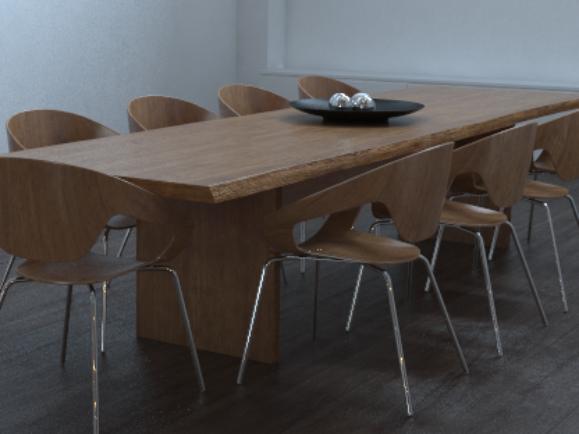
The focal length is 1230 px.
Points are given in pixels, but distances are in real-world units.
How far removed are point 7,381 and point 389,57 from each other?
253 inches

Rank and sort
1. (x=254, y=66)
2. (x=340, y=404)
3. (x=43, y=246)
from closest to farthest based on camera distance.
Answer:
(x=43, y=246) < (x=340, y=404) < (x=254, y=66)

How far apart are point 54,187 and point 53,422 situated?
0.76 m

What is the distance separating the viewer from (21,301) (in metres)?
5.17

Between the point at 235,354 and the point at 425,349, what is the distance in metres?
0.71

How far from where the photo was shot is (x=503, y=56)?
9.57 metres

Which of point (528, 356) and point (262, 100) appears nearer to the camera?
point (528, 356)

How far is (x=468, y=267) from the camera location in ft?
19.7

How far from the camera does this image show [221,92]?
6077 mm

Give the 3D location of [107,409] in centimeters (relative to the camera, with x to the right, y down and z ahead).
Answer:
(-58, 61, 390)

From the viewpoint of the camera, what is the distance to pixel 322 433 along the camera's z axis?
12.4ft

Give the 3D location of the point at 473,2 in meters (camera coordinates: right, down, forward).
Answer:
(1.41, -1.66, 9.61)

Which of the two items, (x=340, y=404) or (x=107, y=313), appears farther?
(x=107, y=313)

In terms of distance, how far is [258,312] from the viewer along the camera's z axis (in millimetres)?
4420

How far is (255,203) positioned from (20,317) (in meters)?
1.20

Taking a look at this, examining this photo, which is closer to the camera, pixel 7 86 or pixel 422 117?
pixel 422 117

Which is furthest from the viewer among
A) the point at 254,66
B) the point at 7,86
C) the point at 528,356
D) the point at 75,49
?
the point at 254,66

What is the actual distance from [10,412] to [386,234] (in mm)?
3266

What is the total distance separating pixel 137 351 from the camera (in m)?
4.52

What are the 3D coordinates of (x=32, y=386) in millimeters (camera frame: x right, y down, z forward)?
(-860, 567, 4100)

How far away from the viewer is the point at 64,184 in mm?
3524

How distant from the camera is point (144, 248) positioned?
4630 mm

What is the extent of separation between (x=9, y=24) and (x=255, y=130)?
3.45 metres
